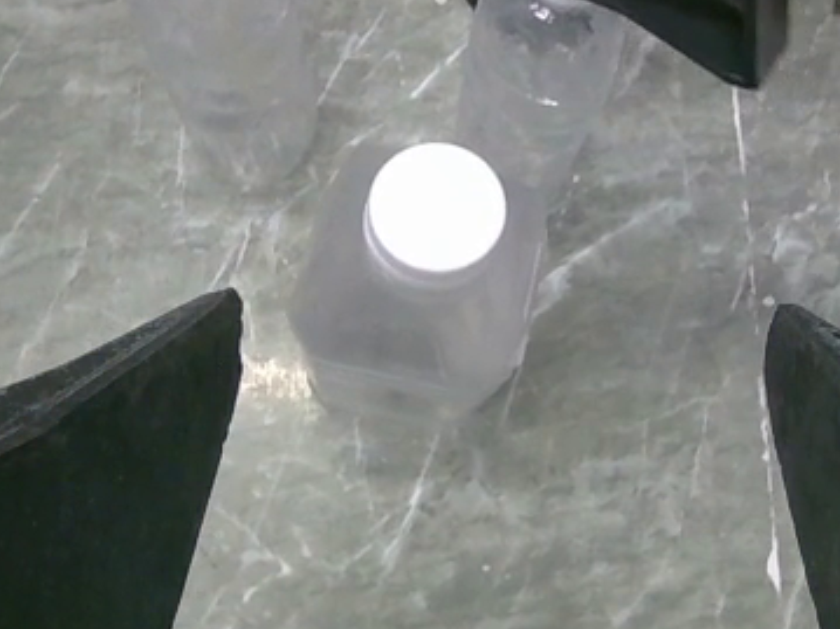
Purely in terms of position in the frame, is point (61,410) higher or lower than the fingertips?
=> lower
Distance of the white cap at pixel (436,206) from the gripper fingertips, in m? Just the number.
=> 0.110
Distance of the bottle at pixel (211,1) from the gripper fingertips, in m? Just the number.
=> 0.227
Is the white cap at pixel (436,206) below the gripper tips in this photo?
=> no
